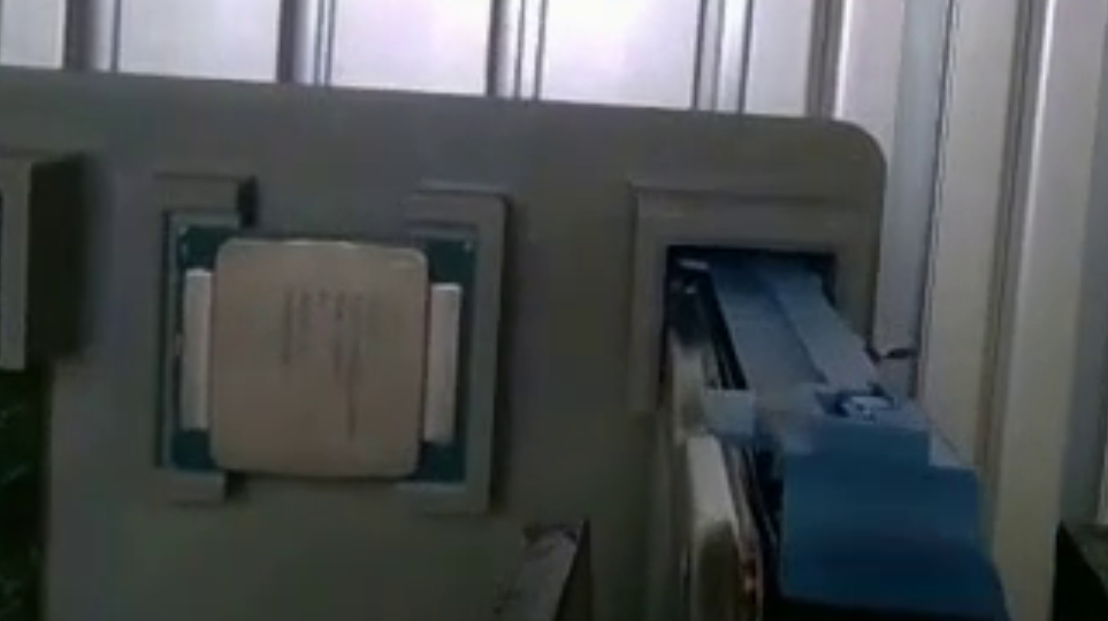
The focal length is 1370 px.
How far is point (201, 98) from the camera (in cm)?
24.5
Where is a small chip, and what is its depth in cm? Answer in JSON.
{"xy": [319, 343], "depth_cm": 23.7}
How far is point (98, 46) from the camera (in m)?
0.253
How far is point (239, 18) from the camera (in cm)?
25.3
